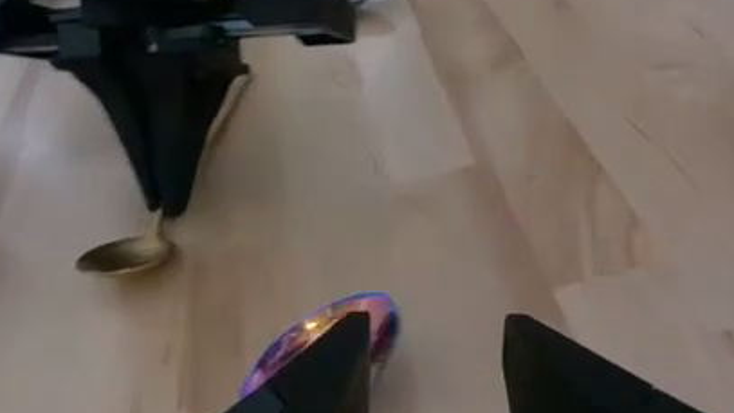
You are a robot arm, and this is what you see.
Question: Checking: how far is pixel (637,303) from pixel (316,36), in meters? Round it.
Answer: approx. 0.18 meters

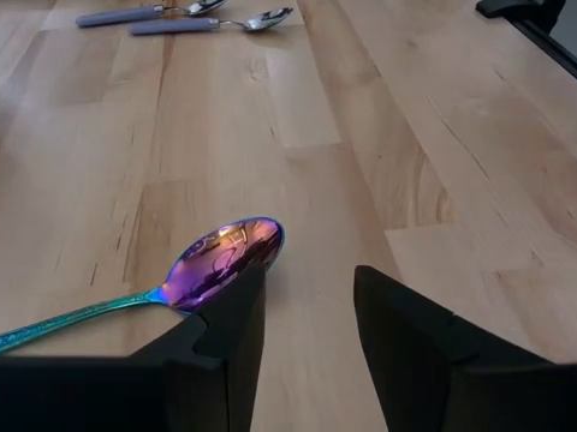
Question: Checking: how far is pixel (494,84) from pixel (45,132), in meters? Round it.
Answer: approx. 0.35 meters

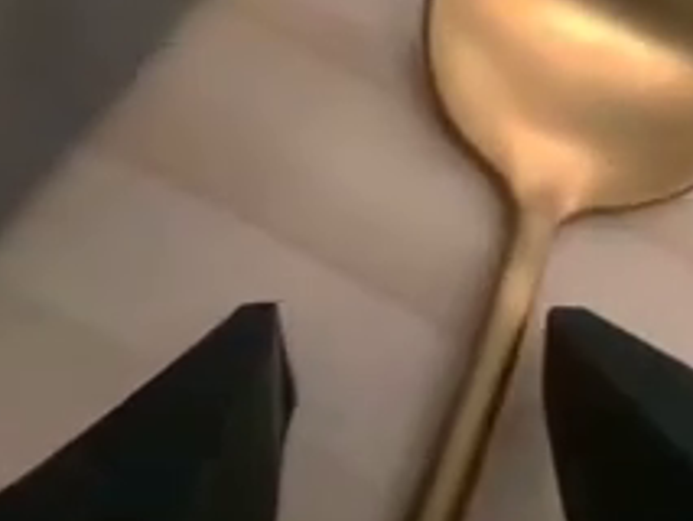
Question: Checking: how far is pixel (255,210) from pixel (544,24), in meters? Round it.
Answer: approx. 0.04 meters

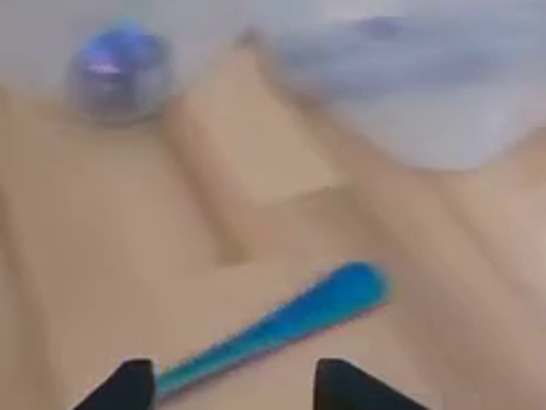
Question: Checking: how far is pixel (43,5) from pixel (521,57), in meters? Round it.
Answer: approx. 0.19 meters

